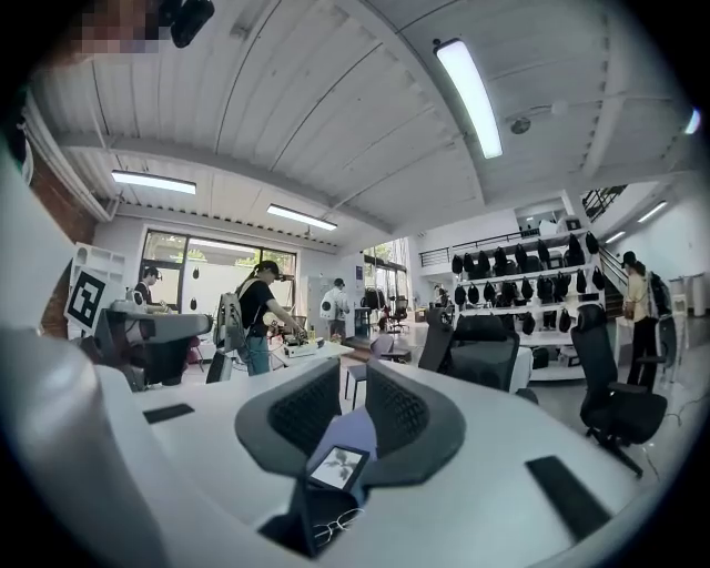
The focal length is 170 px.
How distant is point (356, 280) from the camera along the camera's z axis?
5534mm

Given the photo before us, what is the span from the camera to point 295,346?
1.42m

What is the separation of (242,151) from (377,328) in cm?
568.0

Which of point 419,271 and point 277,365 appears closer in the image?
point 277,365

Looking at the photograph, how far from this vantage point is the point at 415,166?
188.3 cm

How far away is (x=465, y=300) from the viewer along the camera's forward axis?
206.7 cm

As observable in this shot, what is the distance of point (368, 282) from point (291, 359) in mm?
4266

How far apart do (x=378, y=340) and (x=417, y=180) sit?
7.592ft

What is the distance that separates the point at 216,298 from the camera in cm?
313.3

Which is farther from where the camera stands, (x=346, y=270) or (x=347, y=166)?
(x=346, y=270)

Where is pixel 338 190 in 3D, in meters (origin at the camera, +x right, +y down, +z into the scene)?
(-0.215, -1.378, 2.395)

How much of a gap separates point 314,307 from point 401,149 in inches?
136.93

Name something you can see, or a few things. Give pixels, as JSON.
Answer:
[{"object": "glasses", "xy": [333, 525]}, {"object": "case", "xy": [300, 513]}]

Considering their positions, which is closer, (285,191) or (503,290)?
(503,290)

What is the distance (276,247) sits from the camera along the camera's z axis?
4110 mm

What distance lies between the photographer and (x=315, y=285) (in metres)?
3.96

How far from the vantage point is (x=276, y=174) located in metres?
1.94

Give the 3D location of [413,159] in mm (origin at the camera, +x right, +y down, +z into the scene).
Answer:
(748, -1497, 1753)
